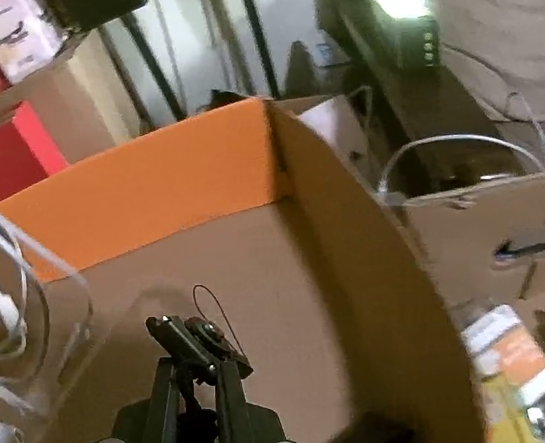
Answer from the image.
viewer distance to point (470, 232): 9.9 in
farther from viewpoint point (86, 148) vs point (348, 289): Point (86, 148)
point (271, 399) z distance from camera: 8.7 in
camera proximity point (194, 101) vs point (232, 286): Point (232, 286)
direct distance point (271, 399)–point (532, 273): 9.5 in
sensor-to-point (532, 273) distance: 11.5 in
